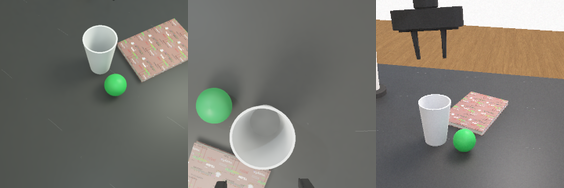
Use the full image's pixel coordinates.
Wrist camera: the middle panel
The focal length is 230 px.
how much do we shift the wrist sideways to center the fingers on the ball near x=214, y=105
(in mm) 60 millimeters to the left, roughly.
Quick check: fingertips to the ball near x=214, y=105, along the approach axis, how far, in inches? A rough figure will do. 7 inches.
